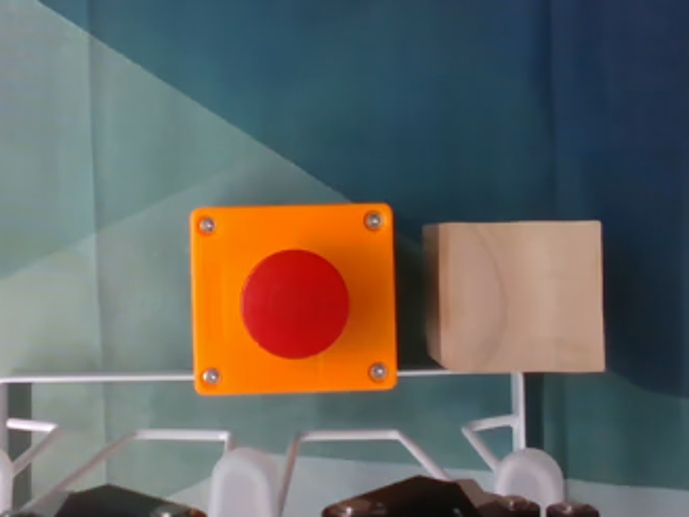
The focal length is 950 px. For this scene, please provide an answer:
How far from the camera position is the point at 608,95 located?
0.440 metres

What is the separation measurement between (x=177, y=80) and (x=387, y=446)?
0.191 m

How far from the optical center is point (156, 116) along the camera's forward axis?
0.421 meters

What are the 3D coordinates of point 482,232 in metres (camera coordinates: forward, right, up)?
(0.378, 0.054, 0.010)

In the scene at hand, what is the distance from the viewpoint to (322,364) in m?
0.363

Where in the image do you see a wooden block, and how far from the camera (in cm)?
[509,295], 38.0 cm

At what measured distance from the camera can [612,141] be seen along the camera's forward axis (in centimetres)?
44.1

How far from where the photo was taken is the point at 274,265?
0.343m

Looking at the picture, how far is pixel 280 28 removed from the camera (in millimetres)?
425

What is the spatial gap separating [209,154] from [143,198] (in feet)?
0.117

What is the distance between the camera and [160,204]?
0.423 metres

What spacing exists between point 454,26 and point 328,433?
0.193m

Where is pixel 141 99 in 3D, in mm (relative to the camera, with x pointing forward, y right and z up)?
(421, -91, 71)

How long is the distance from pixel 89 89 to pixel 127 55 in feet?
0.075

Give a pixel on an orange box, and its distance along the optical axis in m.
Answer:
(293, 301), 0.342 m

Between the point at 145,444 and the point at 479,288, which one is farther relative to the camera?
the point at 145,444

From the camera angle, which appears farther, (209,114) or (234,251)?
(209,114)

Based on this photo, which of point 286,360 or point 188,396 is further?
point 188,396

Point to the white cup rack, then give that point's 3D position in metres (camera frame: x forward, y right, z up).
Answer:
(145,433), at (0.422, -0.089, -0.078)

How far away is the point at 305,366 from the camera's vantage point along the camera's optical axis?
14.29 inches
